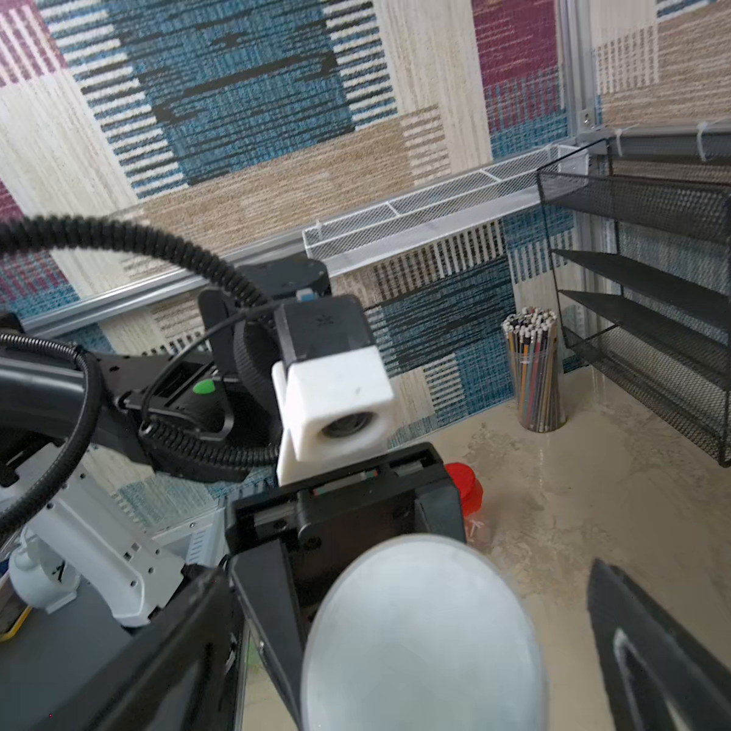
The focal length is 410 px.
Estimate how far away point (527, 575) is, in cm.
51.3
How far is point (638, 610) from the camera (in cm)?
7.8
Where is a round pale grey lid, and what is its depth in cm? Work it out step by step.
Location: (421, 648)
Opposite edges: (310, 632), (533, 632)
Span in pixels = 533 - 310 = 223 px
Physical span ~ 5.3 cm
Distance from the camera = focal length * physical span / span in pixels = 410 * 5.3 / 223 = 9.7 cm
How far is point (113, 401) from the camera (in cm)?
26.5
